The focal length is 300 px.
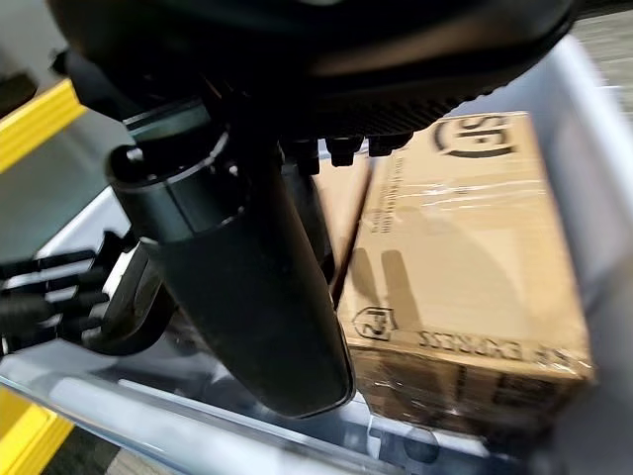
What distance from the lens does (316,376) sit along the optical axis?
0.093 metres

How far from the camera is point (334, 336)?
9.3cm

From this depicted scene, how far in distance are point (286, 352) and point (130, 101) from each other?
0.070 metres

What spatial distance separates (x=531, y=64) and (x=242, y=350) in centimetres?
8.9

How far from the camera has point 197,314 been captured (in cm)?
7.3

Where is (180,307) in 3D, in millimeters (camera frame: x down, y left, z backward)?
(15, 33, -73)

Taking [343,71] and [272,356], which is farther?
[272,356]

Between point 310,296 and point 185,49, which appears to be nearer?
point 185,49

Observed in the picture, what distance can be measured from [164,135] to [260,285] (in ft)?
0.123

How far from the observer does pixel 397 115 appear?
0.064 m

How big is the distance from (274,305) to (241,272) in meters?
0.013

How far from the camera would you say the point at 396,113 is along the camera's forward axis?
63mm

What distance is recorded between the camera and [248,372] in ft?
0.285

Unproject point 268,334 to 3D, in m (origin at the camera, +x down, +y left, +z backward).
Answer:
(0.024, 0.012, -0.080)

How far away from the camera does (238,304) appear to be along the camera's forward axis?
0.073m

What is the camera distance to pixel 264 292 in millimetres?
73

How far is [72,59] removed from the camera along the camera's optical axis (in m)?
0.048

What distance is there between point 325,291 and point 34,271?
35.5 cm

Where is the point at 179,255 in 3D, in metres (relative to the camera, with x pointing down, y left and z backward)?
(0.002, 0.029, -0.064)
